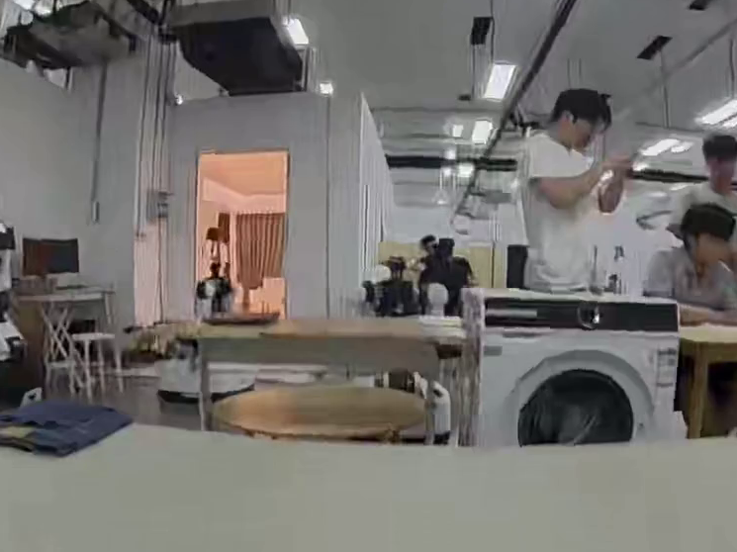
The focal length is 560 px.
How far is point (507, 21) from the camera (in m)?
7.661
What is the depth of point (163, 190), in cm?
613.6
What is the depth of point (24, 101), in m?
4.451
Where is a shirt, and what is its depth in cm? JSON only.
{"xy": [560, 264], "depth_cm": 208.3}
